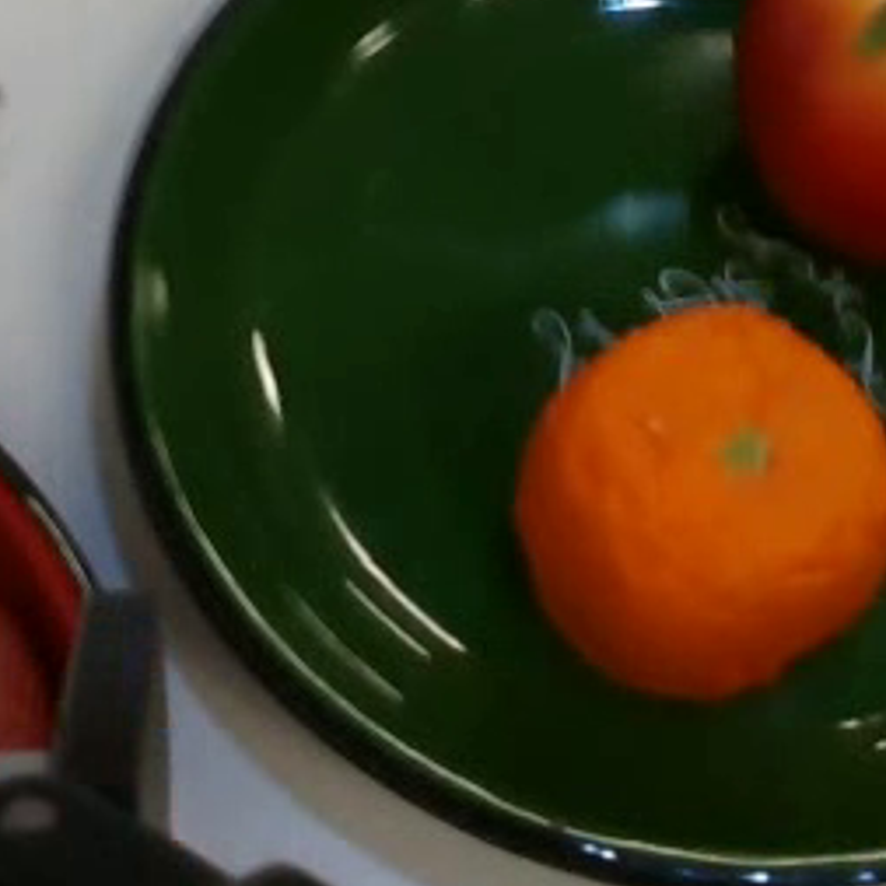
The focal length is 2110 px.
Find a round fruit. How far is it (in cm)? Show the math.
Location: (705, 499)
Edge pixels: (548, 614), (862, 392)
Size in pixels = √((862 − 548)² + (614 − 392)²) = 385 px
Actual size ≈ 6.5 cm
Distance = focal length × actual size ÷ size in pixels = 2110 × 6.5 ÷ 385 = 35.6 cm
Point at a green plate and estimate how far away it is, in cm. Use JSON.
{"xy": [432, 155], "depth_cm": 43.1}
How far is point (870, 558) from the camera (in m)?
0.348
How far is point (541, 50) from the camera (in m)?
0.441
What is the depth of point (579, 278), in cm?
41.7
